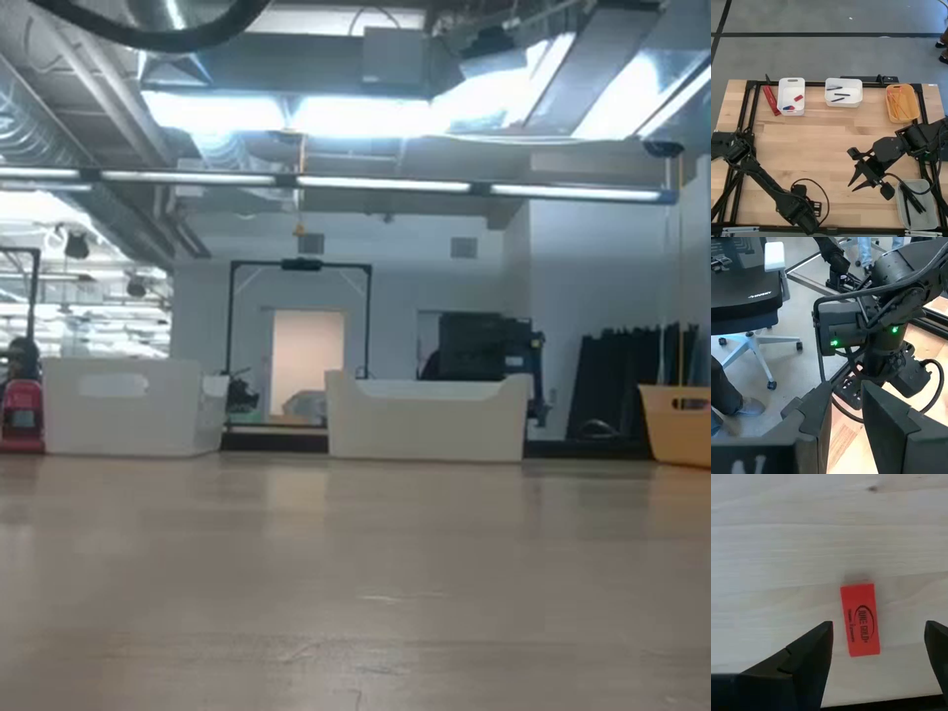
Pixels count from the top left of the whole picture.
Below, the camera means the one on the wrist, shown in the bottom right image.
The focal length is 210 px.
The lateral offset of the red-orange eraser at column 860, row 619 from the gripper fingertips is 0.8 cm to the left.
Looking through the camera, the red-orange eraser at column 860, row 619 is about 13.2 cm away.
